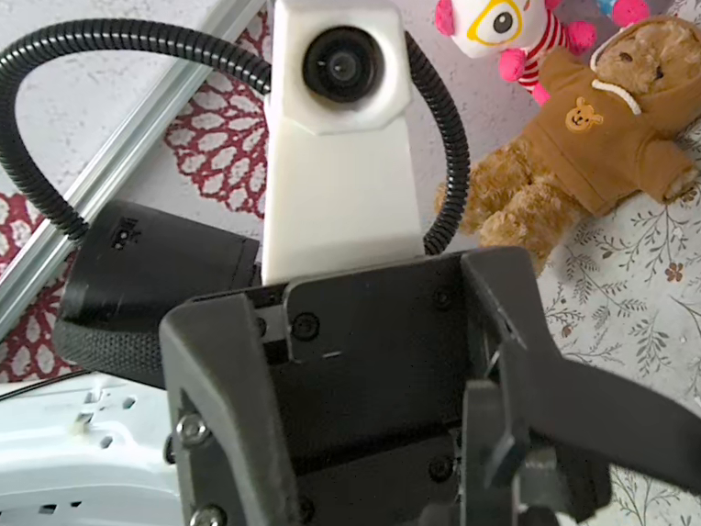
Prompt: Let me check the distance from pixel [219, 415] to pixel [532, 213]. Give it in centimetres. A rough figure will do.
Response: about 46cm

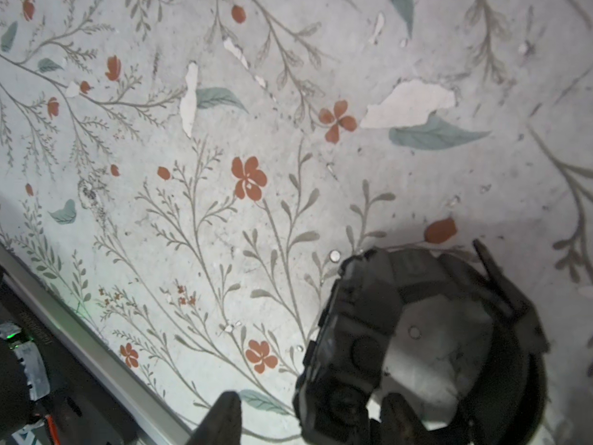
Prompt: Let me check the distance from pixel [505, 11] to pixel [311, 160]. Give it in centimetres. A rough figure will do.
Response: about 8cm

